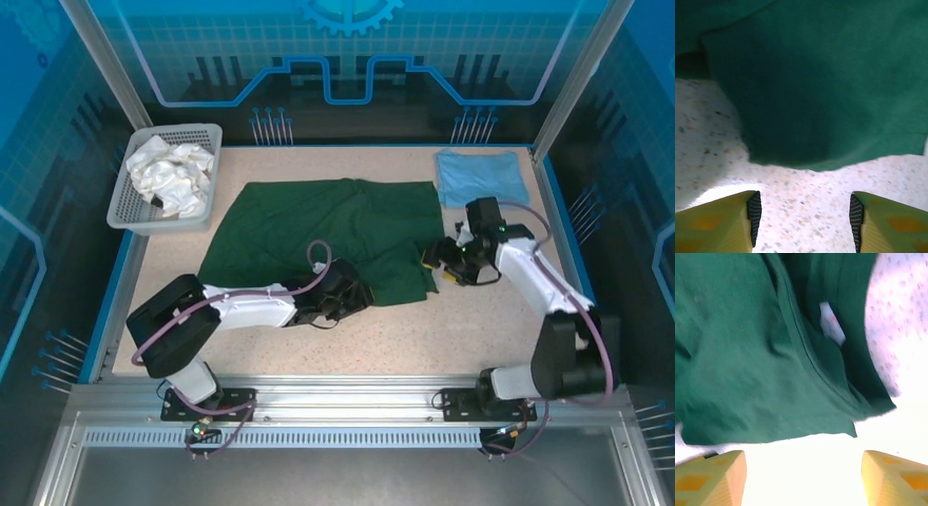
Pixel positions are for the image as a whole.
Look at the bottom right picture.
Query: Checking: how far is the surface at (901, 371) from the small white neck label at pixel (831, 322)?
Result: Estimated: 6.1 cm.
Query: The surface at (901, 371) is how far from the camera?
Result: Estimated at 15.1 cm.
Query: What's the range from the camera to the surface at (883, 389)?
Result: I'd estimate 15.8 cm.
